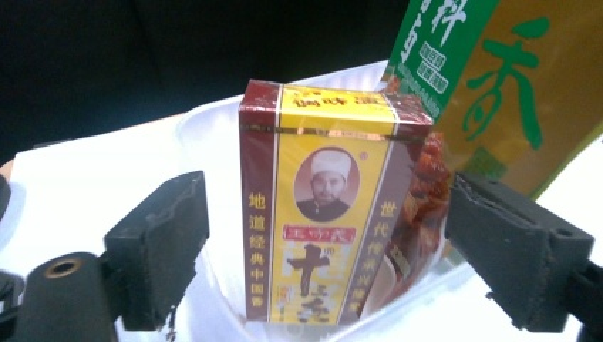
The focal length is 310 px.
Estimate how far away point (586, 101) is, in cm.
12.0
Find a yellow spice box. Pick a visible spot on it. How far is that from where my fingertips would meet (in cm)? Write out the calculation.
Where the fingertips would meet: pixel (325, 194), depth ~ 11.2 cm
Yellow spice box: pixel (332, 140), depth ~ 9.9 cm
Forward = object depth - fingertip depth = 9.9 - 11.2 = -1.3 cm
Right of the fingertips ~ 0.1 cm
Down from the fingertips ~ -1.8 cm
Distance = sqrt(forward**2 + right**2 + down**2) = sqrt((-1.3)**2 + 0.1**2 + (-1.8)**2) = 2.2 cm
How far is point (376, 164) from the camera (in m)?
0.104
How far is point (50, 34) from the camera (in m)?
0.849
